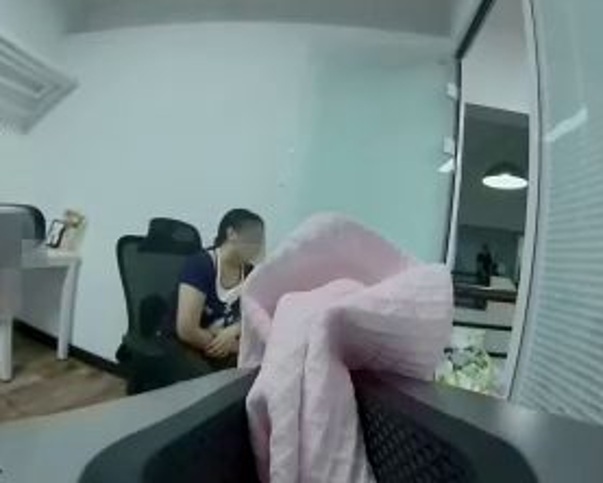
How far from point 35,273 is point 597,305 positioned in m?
3.049

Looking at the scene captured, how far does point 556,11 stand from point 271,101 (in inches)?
62.23

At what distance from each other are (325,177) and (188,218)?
88.8 cm

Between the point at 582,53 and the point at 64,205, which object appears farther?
the point at 64,205

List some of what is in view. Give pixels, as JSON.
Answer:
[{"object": "pink cloth", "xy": [318, 379]}]

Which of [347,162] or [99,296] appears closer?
[347,162]

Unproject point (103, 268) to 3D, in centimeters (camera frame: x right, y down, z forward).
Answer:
(-136.6, 21.1, 210.1)

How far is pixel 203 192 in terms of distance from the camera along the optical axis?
1980 mm

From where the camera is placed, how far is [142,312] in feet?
4.999

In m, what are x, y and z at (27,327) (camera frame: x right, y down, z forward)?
(-2.199, 0.744, 2.213)

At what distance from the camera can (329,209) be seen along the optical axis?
1830mm

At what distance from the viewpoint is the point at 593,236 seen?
1.756ft

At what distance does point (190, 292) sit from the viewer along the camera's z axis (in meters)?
1.427

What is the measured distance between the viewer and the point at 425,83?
1732 mm

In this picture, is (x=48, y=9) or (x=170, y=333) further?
(x=48, y=9)

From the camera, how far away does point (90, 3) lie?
2257 mm

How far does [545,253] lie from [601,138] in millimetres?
310

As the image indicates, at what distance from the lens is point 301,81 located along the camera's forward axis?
1.869 metres
